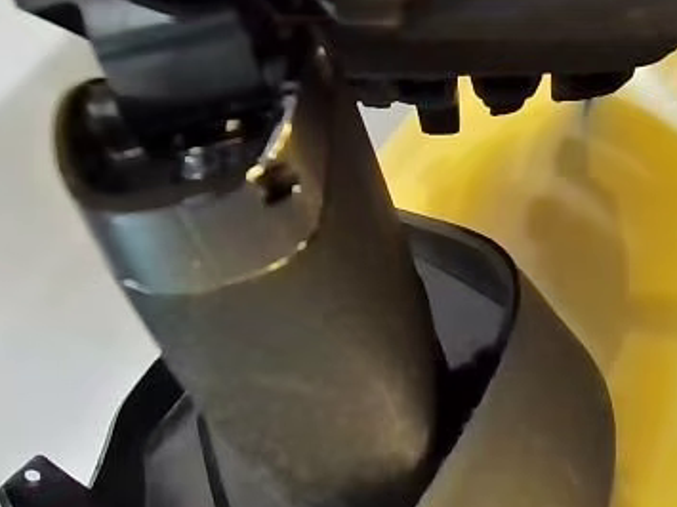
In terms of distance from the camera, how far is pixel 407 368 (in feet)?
0.246

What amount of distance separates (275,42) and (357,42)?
1.1cm

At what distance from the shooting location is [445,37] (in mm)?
62

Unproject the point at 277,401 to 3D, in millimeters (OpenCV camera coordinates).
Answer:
(-7, 17, 72)

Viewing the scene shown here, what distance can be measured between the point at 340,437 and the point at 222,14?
0.051m

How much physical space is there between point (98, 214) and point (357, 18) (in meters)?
0.033

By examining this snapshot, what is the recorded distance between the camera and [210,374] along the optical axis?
7.0 cm

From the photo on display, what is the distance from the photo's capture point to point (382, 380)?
2.85 inches

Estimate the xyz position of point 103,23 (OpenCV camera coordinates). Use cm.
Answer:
(-2.2, -2.2, 5.8)

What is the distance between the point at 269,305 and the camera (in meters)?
0.063

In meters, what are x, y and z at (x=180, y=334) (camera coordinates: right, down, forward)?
(-0.017, 0.009, 0.067)

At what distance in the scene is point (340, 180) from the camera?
0.205 feet

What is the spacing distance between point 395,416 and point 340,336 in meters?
0.016

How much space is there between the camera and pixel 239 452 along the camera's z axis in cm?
8.0

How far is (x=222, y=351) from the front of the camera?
67 millimetres

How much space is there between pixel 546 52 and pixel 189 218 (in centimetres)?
4.4

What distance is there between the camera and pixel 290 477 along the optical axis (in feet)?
0.268

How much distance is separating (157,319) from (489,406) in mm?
43
